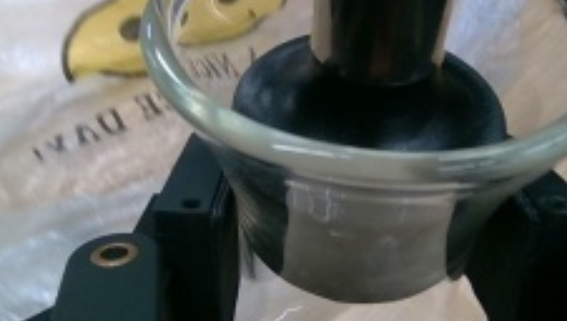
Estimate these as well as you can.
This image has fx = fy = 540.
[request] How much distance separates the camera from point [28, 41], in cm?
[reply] About 29 cm
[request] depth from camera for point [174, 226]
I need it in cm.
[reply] About 8 cm
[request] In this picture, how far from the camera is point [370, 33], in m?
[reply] About 0.07 m
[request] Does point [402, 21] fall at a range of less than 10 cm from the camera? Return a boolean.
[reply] True
